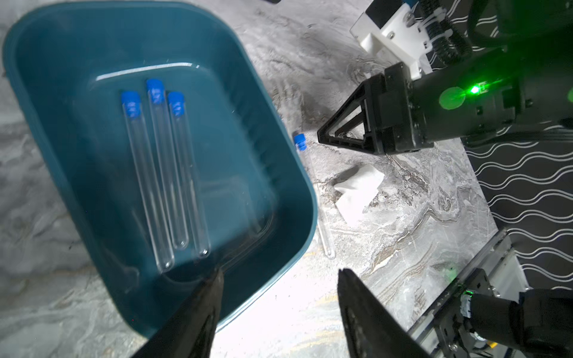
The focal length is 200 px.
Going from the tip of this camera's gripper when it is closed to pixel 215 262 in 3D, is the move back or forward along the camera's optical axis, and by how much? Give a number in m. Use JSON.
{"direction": "forward", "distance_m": 0.106}

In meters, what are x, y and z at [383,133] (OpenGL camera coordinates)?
(0.093, 0.031, -0.184)

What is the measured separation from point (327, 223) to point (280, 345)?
138mm

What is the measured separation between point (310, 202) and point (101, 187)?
187 mm

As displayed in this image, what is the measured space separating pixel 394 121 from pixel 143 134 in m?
0.234

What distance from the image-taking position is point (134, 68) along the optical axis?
0.682 ft

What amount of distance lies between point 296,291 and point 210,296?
184 millimetres

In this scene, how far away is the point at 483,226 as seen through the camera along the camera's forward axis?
1.541 ft

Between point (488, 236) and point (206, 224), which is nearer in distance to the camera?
point (206, 224)

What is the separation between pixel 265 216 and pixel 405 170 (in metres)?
0.302

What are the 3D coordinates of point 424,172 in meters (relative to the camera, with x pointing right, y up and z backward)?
(0.295, -0.005, -0.413)

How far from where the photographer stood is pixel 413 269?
12.92 inches

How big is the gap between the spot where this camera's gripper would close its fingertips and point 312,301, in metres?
0.177

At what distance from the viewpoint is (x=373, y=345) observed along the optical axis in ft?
0.200

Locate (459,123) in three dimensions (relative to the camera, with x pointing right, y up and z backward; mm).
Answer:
(138, 34, -156)

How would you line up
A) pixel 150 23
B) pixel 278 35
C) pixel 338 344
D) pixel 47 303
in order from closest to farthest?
pixel 47 303 < pixel 150 23 < pixel 338 344 < pixel 278 35

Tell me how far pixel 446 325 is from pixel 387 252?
14.6 centimetres

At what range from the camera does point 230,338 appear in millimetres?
194

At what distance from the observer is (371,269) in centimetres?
29.0

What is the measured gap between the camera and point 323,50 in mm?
364

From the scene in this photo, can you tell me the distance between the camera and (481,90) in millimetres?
144

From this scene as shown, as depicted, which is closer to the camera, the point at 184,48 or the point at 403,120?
the point at 403,120

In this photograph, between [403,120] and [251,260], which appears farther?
[251,260]

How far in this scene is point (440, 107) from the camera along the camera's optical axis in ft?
0.524

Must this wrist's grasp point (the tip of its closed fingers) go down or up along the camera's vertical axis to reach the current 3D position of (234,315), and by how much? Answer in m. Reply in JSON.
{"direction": "down", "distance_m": 0.047}

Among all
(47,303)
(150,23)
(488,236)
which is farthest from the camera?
(488,236)

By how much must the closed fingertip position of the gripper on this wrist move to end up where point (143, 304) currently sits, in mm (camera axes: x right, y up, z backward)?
(-104, -45, -56)
